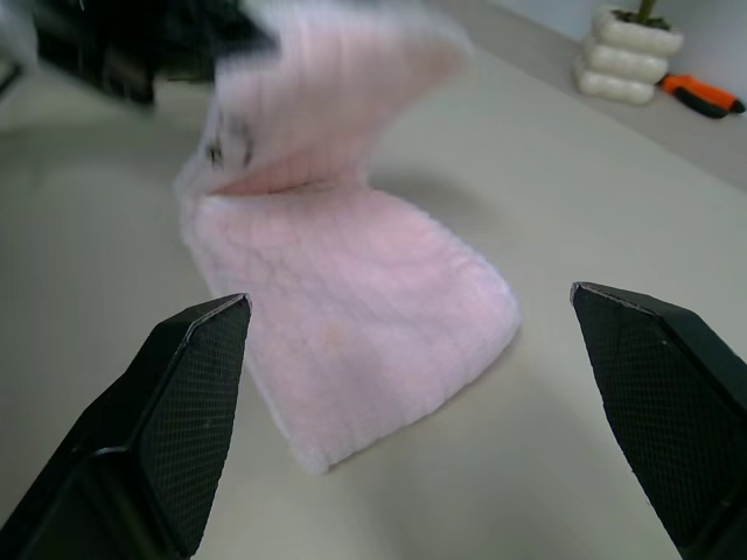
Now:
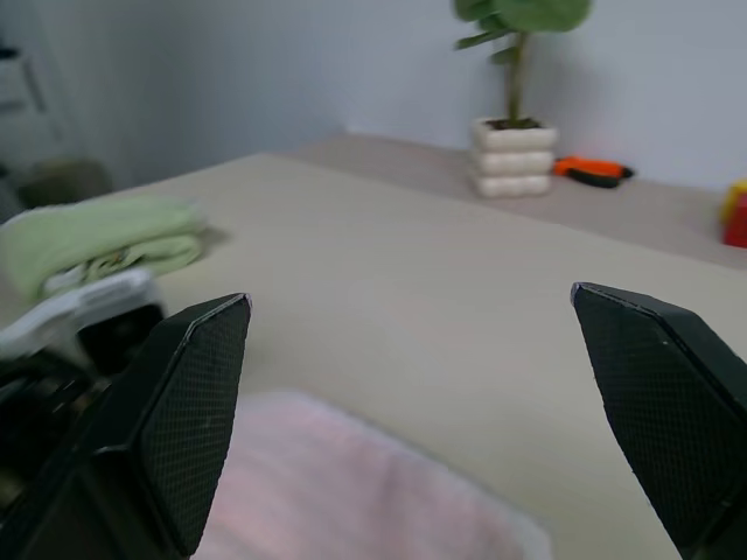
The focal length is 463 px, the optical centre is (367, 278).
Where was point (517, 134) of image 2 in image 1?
[640, 31]
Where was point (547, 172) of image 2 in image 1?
[655, 83]
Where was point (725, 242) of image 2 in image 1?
out of view
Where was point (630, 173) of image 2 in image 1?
[743, 109]
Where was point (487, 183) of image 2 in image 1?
[589, 78]
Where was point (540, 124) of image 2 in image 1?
[669, 27]
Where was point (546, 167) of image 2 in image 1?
[656, 77]
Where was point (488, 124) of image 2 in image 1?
[615, 13]
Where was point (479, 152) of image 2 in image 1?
[594, 42]
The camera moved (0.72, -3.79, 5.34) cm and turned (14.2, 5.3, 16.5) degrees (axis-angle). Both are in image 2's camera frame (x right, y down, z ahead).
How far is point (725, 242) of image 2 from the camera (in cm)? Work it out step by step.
Match in image 1: out of view, so can't triangulate
Estimated depth ~ 41.5 cm
